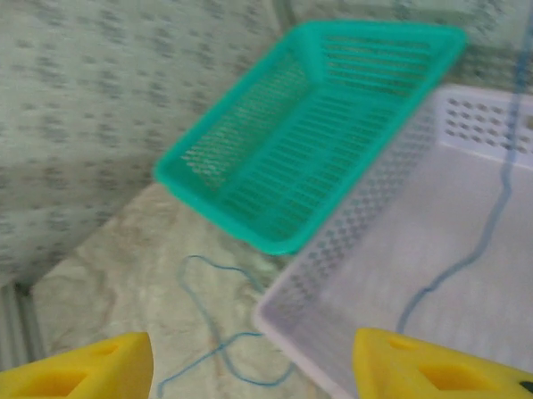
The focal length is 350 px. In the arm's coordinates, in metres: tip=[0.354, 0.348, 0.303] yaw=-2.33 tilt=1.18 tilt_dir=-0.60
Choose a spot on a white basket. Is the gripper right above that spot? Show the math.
White basket: at (325, 295)
Spot straight below the gripper: below the picture
Error right in the picture ≈ -0.018 m
Error up in the picture ≈ 0.150 m
Picture right, in the arm's axes = (cos(yaw), sin(yaw)) = (cos(-2.33), sin(-2.33)) = (-0.688, -0.725)
Picture up, in the arm's axes = (-sin(yaw), cos(yaw)) = (0.725, -0.688)
Move = error right × picture right + error up × picture up = -0.018 × (-0.688, -0.725) + 0.150 × (0.725, -0.688) = (0.121, -0.090) m
New position = tip + move = (0.354, 0.348) + (0.121, -0.090) = (0.475, 0.258) m
Length of the move = √(0.121² + (-0.090)²) = 0.151 m
Lined up (within 0.02 m)? 0.151 ≥ 0.02, so no
